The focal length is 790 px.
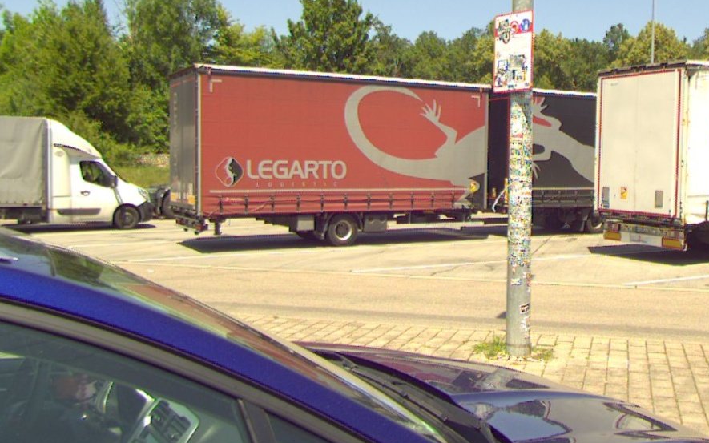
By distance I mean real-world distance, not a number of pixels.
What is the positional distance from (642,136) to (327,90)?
7.34 meters

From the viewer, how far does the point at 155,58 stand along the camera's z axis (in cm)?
4234

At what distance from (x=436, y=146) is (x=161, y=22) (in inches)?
991

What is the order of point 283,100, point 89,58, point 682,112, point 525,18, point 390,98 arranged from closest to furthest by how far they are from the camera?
point 525,18 < point 682,112 < point 283,100 < point 390,98 < point 89,58

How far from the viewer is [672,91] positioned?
49.3 ft

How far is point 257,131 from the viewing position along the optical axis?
1816cm

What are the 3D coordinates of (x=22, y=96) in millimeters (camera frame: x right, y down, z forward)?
(-15554, -5706, 38488)

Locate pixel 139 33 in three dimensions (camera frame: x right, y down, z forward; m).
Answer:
(-11.10, -9.45, 41.96)

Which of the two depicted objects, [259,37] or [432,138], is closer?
[432,138]

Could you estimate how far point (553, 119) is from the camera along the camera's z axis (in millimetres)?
21892

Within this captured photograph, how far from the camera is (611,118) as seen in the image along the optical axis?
16.9m

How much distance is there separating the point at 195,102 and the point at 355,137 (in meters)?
3.91

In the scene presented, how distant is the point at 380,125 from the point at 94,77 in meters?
22.5

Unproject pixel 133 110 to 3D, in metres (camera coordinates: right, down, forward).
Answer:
(-10.67, -5.22, 39.23)

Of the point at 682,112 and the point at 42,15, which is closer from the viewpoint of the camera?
the point at 682,112

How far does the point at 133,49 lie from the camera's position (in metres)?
42.7

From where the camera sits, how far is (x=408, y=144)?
19.9 meters

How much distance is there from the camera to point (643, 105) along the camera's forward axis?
1604 centimetres

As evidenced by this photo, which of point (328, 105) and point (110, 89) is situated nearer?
point (328, 105)

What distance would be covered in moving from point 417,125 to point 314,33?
25.2 metres

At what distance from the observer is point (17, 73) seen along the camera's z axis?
129 feet

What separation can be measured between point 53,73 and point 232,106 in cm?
2247

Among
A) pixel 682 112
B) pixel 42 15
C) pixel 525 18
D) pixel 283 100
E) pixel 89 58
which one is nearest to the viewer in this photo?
pixel 525 18
